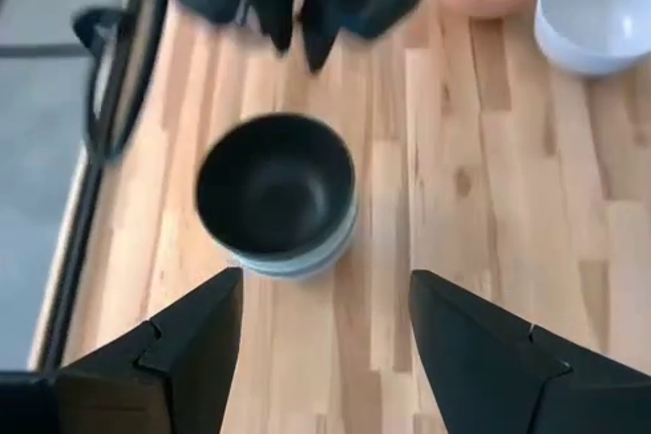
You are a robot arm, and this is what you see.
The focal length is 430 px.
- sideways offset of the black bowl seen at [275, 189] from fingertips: 3.1 cm to the left
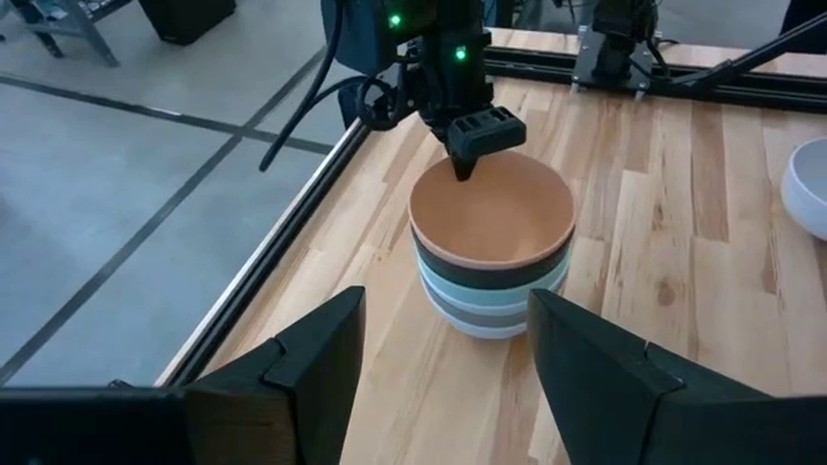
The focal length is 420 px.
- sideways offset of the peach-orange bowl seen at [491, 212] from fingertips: 6.0 cm to the right
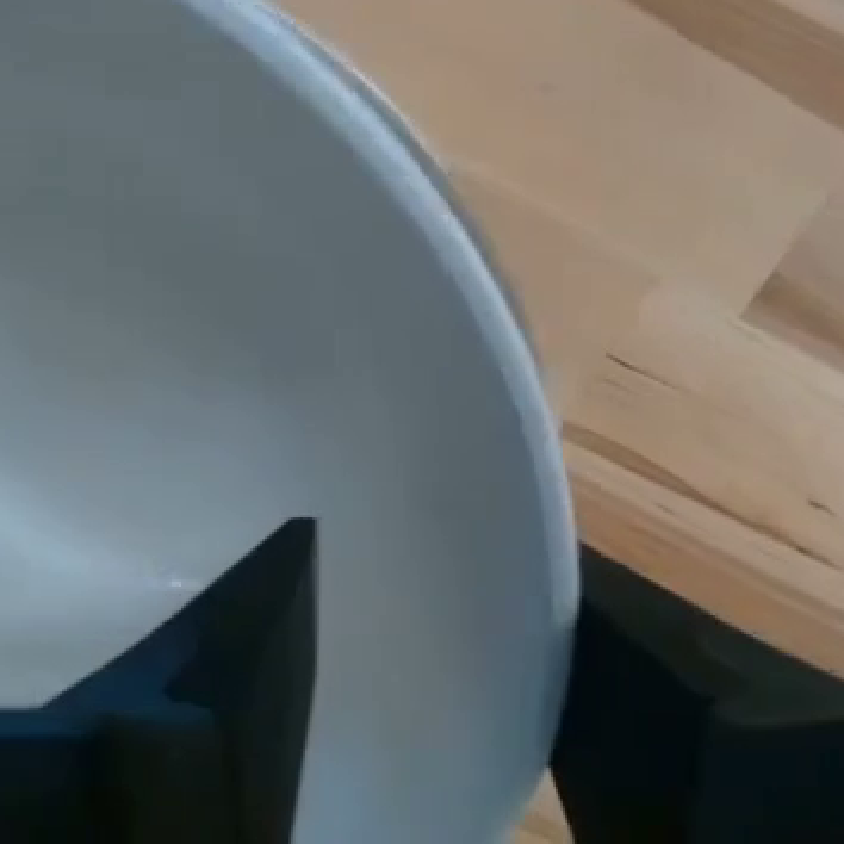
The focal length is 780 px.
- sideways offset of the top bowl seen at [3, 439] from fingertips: 7.8 cm to the left
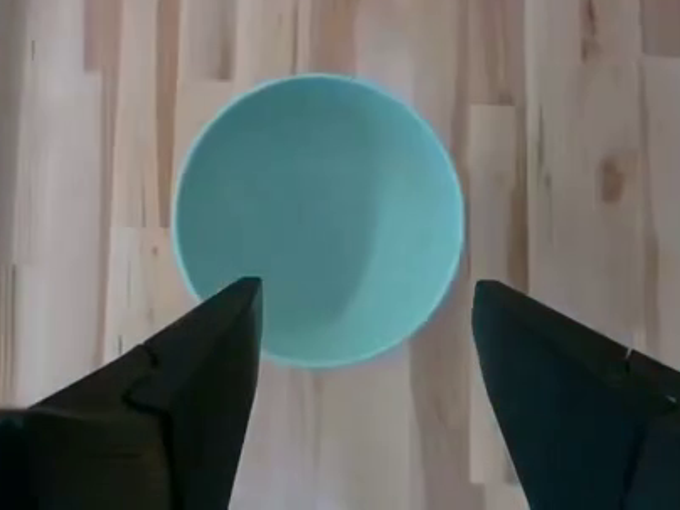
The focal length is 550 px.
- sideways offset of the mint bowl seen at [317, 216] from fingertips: 1.8 cm to the left
